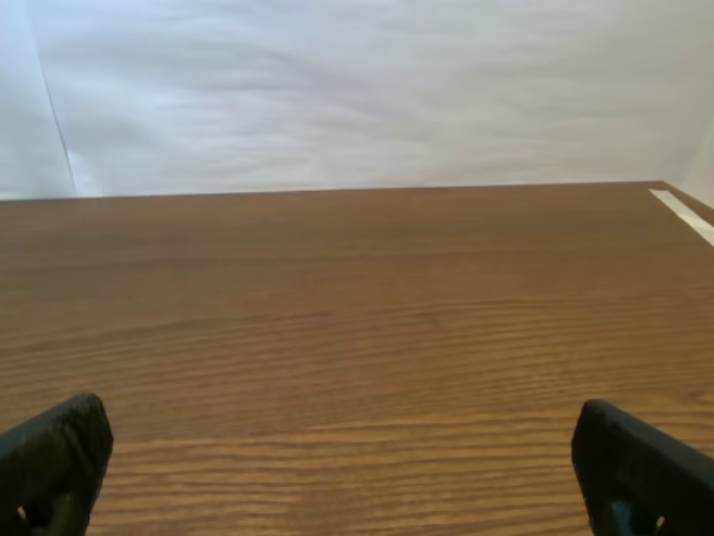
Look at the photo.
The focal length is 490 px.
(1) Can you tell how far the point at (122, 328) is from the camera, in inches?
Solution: Approx. 15.3 in.
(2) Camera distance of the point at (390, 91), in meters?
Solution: Approx. 0.588 m.
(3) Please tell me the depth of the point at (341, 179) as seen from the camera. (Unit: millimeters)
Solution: Approx. 639 mm.
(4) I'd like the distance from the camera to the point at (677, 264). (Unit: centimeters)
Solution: Approx. 52.4 cm.
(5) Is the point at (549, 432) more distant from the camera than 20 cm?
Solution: Yes.
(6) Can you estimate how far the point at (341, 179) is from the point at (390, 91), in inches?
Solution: Approx. 4.9 in.
